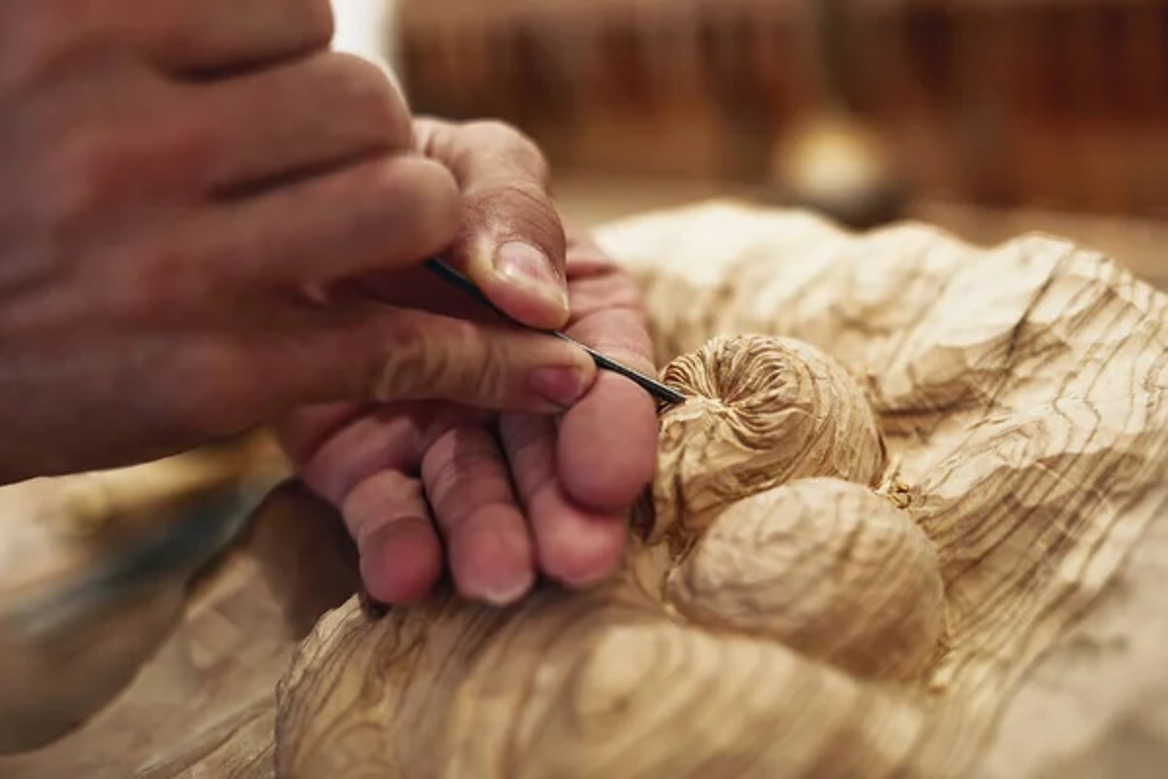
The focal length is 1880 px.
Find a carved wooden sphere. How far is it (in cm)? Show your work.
Location: (820, 577)
Edge pixels: (693, 552), (943, 602)
Size in pixels = sqrt((943 - 693)^2 + (602 - 552)^2) = 255 px
Real size ≈ 4.6 cm
Depth = focal length * real size / size in pixels = 1880 * 4.6 / 255 = 33.9 cm
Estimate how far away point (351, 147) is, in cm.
33.5
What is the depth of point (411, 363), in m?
0.35
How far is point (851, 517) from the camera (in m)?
0.34
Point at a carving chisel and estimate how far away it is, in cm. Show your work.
Location: (557, 333)
Edge pixels: (427, 263), (682, 402)
Size in pixels = sqrt((682 - 427)^2 + (402 - 263)^2) = 290 px
Real size ≈ 5.8 cm
Depth = focal length * real size / size in pixels = 1880 * 5.8 / 290 = 37.6 cm
